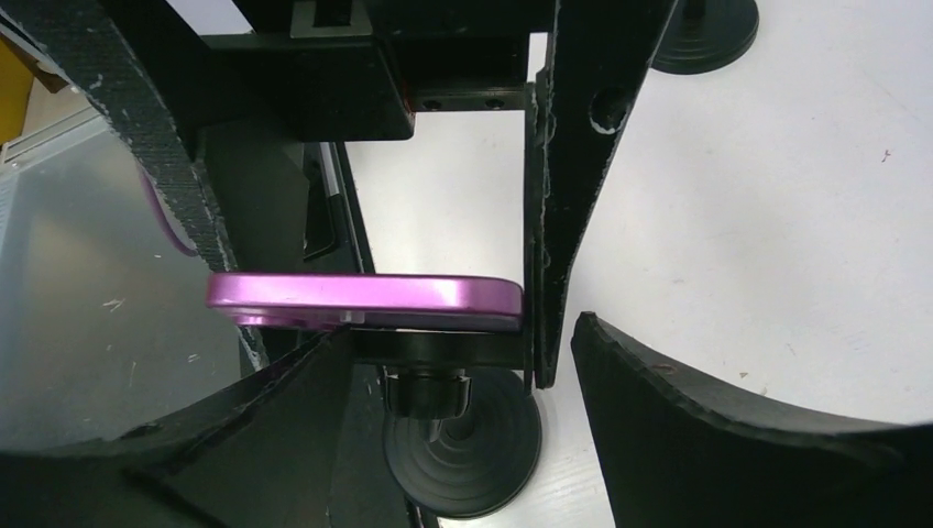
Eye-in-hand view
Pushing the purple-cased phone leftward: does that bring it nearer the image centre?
no
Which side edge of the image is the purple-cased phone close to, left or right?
left
